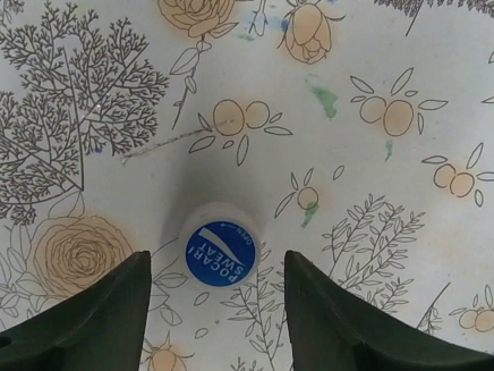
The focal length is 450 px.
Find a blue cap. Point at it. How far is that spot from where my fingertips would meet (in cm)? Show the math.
Where the fingertips would meet: pixel (216, 259), depth ≈ 14.9 cm
Blue cap: pixel (221, 253), depth ≈ 15.5 cm
Ahead = object depth − fingertip depth = 15.5 − 14.9 = 0.6 cm
Right of the fingertips ≈ 0.2 cm
Down from the fingertips ≈ -0.1 cm
Total distance = √(ahead² + right² + down²) = √(0.6² + 0.2² + (-0.1)²) = 0.6 cm
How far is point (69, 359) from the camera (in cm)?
6.9
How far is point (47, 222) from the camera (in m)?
0.166
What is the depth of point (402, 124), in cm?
16.0
